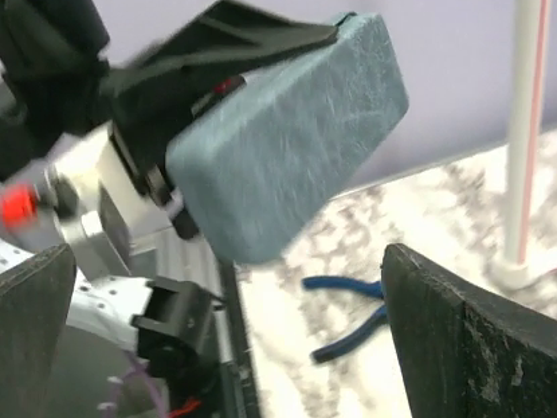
<question>what is distance of the point at (x=197, y=163) to the camera
A: 21.3 centimeters B: 8.6 centimeters C: 13.5 centimeters</question>
<answer>A</answer>
<question>Which is further into the scene, the point at (x=462, y=106) or the point at (x=48, y=295)?
A: the point at (x=462, y=106) B: the point at (x=48, y=295)</question>
<answer>A</answer>
<question>Determine whether the point at (x=99, y=371) is positioned farther from the camera than the point at (x=61, y=86).
A: No B: Yes</question>
<answer>B</answer>
<question>From where this photo was taken, how far away is the point at (x=478, y=24)?
A: 42.0 centimeters B: 127.8 centimeters C: 24.1 centimeters D: 73.3 centimeters</question>
<answer>D</answer>
